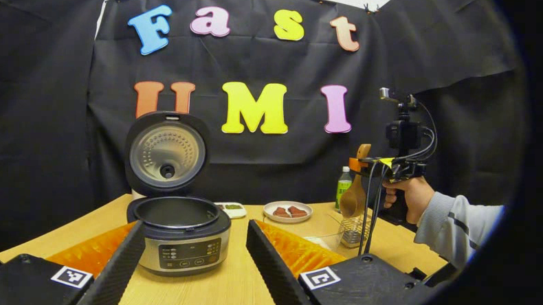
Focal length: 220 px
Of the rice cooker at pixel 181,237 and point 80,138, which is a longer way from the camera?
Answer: point 80,138
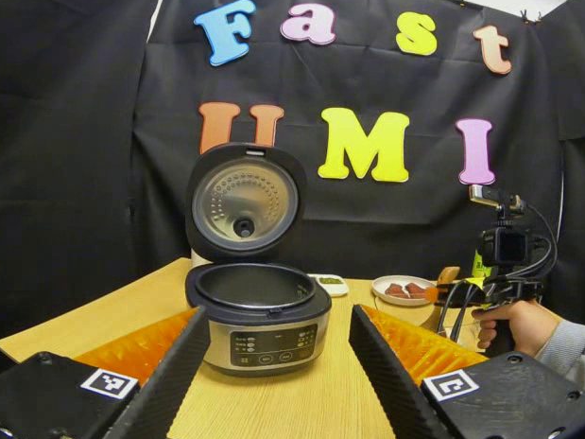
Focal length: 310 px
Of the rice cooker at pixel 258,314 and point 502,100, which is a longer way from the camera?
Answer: point 502,100
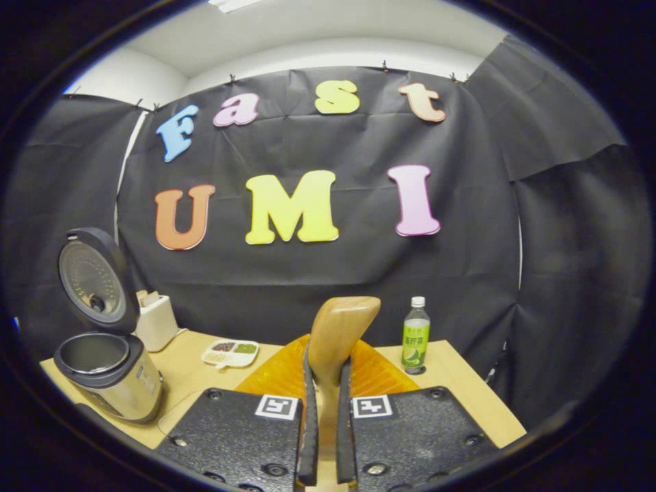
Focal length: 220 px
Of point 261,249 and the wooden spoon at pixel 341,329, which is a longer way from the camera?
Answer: point 261,249
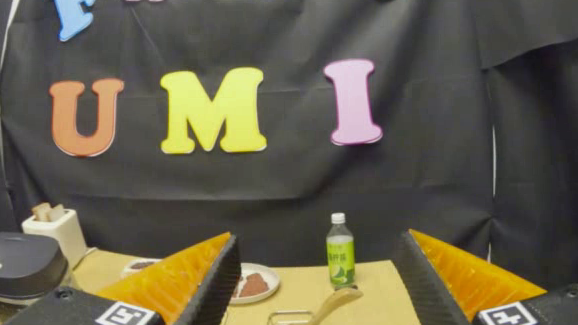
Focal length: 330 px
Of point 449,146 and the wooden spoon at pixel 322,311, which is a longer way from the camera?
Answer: point 449,146
